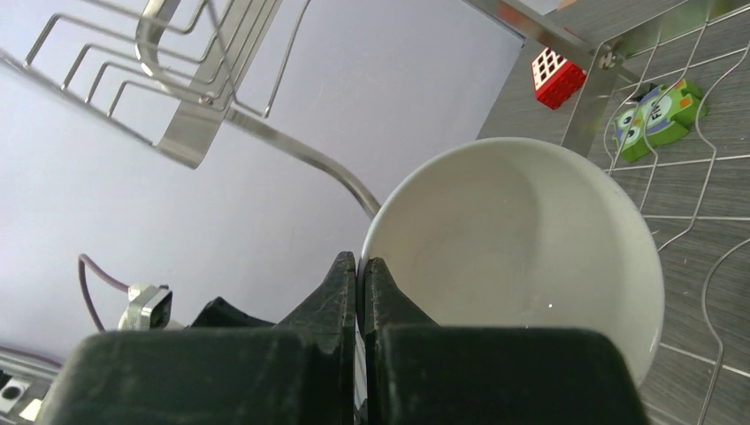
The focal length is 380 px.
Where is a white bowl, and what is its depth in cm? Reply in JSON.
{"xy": [508, 235], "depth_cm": 16.0}
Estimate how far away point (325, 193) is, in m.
0.76
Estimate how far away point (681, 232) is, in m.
0.28
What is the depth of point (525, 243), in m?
0.16
